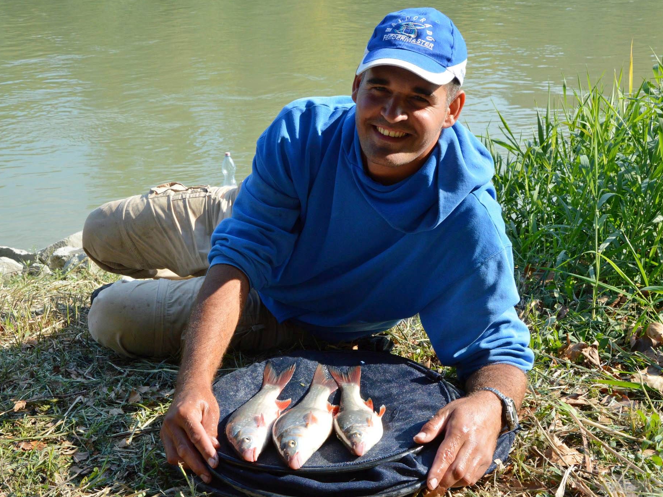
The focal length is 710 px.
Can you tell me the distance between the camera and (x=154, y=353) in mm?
3630

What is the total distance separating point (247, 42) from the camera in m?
15.0

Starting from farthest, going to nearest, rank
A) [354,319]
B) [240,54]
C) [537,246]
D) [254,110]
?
1. [240,54]
2. [254,110]
3. [537,246]
4. [354,319]

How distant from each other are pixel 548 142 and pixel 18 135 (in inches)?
299

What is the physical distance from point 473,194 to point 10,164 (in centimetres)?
753

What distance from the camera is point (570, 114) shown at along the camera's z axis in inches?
229

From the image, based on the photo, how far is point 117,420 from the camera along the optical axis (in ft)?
10.1

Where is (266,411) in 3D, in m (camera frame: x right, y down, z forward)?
(-0.26, 0.65, 2.82)

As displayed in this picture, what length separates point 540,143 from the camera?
15.5 feet

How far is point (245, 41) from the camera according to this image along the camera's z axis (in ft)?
49.4

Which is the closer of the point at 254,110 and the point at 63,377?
the point at 63,377

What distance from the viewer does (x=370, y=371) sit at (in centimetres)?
321

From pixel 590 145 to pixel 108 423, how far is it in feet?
10.5

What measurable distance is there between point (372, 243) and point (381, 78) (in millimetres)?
724

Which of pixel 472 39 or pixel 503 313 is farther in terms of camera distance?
pixel 472 39

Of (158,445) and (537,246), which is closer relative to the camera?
(158,445)

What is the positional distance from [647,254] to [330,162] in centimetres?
202

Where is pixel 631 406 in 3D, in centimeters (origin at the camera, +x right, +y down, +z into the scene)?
(131, 69, 311)

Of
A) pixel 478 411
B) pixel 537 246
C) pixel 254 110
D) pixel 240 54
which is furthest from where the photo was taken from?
pixel 240 54

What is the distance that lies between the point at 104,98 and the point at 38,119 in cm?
123

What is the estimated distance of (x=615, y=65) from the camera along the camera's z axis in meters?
11.9

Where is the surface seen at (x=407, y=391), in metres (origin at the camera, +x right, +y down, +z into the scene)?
(0.32, 0.61, 3.05)

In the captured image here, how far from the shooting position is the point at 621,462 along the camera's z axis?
9.09ft
